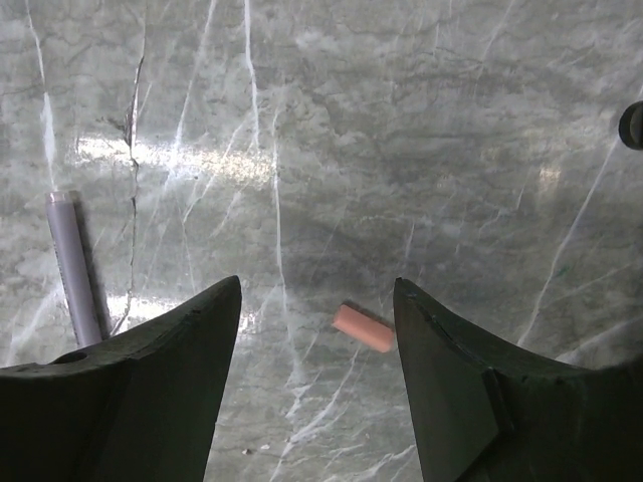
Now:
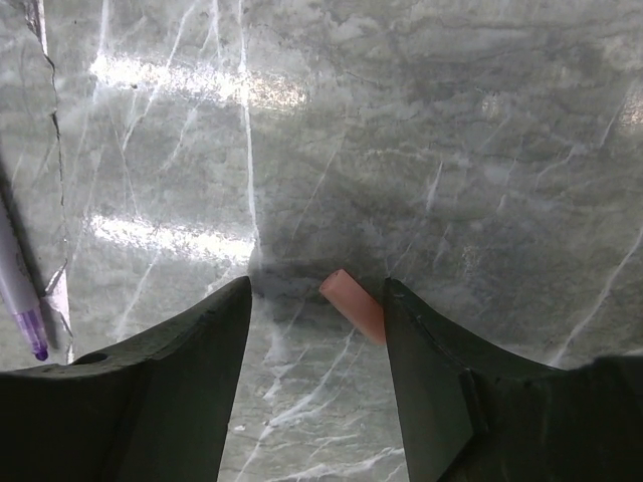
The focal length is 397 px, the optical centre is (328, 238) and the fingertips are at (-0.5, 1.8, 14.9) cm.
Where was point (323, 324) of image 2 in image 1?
[334, 349]
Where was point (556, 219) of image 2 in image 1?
[495, 259]
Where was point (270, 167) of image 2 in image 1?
[293, 231]
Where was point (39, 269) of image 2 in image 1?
[106, 317]
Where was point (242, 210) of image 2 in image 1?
[272, 263]
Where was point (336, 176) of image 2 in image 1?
[340, 235]
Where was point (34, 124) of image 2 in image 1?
[117, 205]
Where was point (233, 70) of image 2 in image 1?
[268, 166]
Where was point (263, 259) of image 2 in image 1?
[287, 300]
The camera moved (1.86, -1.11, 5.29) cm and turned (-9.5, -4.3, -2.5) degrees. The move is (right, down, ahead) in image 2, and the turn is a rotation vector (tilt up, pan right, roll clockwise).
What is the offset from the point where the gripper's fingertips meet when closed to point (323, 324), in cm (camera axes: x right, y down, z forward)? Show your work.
In image 1: (334, 349)
Lens distortion: small
Corrected for the turn = (334, 349) rotated by (9.5, 4.3, 2.5) degrees = (360, 282)
Shift in y = 282 - 324 = -42 px
Pixels from centre = 282 - 238 = 44 px
Depth = (focal length * move down - pixels from centre * move ahead) / shift = (397 * (-1.11) - 44 * 5.29) / (-42) = (-440.67 - 232.76) / (-42) = -673.43 / (-42) = 16.0 cm
Right of the camera = (x - centre x) * depth / focal length = (323 - 328) * 16.0 / 397 = -0.2 cm
Down from the camera = (y - centre y) * depth / focal length = (324 - 238) * 16.0 / 397 = 3.5 cm
From the fingertips = (right, down, depth) - fingertips = (-0.2, 3.5, 16.0) - (-0.5, 1.8, 14.9) = (0.3, 1.7, 1.1) cm
Between the fingers? no
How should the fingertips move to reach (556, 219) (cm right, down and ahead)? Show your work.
In image 1: (495, 259)
Lens distortion: small
Corrected for the turn = (495, 259) rotated by (9.5, 4.3, 2.5) degrees = (532, 201)
Shift in x = 532 - 556 = -24 px
Pixels from centre = 532 - 328 = 204 px
Depth = (focal length * move right - pixels from centre * move ahead) / shift = (397 * 1.86 - 204 * 5.29) / (-24) = (738.42 - 1079.16) / (-24) = -340.74 / (-24) = 14.2 cm
Right of the camera = (x - centre x) * depth / focal length = (556 - 328) * 14.2 / 397 = 8.2 cm
Down from the camera = (y - centre y) * depth / focal length = (219 - 238) * 14.2 / 397 = -0.7 cm
From the fingertips = (right, down, depth) - fingertips = (8.2, -0.7, 14.2) - (-0.5, 1.8, 14.9) = (8.7, -2.5, -0.7) cm
Between the fingers? no
